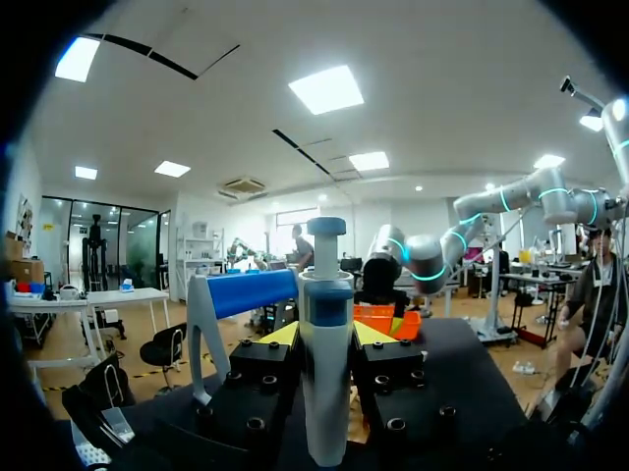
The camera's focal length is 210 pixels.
Taking depth into account, what's the distance between pixel <258, 323> and pixel <452, 247> in m? Return JSON.
Answer:
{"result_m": 2.98}
what depth is pixel <221, 154> at
[m] Return JSON.
Answer:
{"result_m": 2.73}
Identify the one closer to the camera: pixel <333, 321> or pixel <452, 247>. Return JSON.
Answer:
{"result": "pixel <333, 321>"}
How far is pixel <270, 277> to pixel <333, 321> in m? Return JSON.
Answer:
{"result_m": 0.37}
How far is pixel <221, 154> located from pixel <219, 137> in m? Return JSON.
Answer:
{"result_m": 0.49}
Pixel <388, 118> is it farther from camera than pixel <270, 277>? Return JSON.
Answer:
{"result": true}
Depth of pixel <258, 323> minus depth of pixel <219, 137> in m? Return JSON.
Answer:
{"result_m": 0.64}
